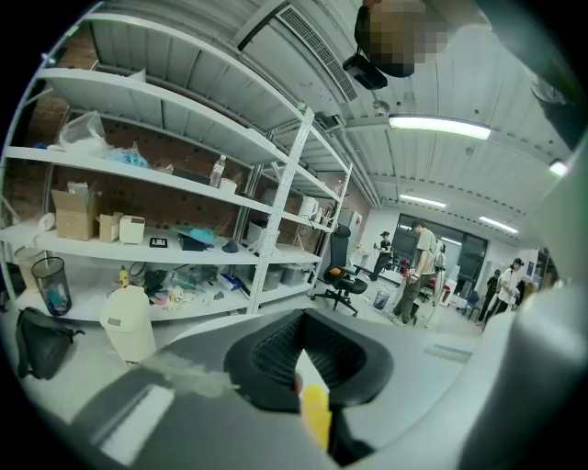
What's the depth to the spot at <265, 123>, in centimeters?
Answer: 113.6 cm.
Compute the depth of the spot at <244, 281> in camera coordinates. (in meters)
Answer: 1.405 m.
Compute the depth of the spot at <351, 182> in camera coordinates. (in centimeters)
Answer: 309.2 cm.
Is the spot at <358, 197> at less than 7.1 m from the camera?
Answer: Yes.
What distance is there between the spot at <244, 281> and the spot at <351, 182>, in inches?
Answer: 122.9 in.
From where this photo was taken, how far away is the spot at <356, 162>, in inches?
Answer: 90.1 in.
